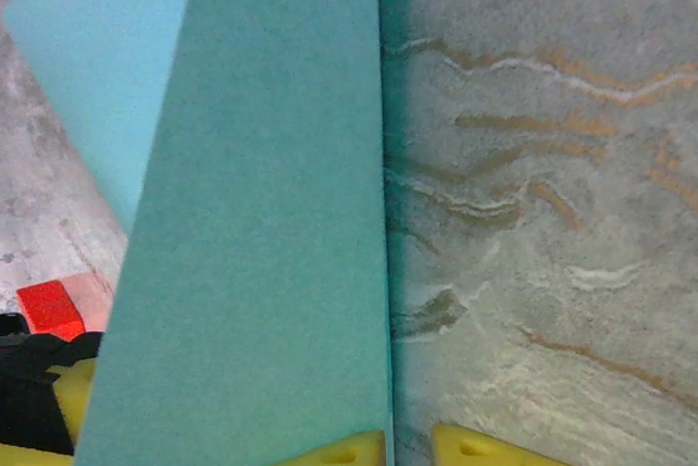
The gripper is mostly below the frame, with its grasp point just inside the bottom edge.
How far to the side of the end effector does the paper at x=252, y=278 lie? Left 23 mm.
As the gripper's camera sees it, which way, up or down, to aim at the paper at x=252, y=278? Up.
Depth of the paper at x=252, y=278 from the viewer? 70 mm.
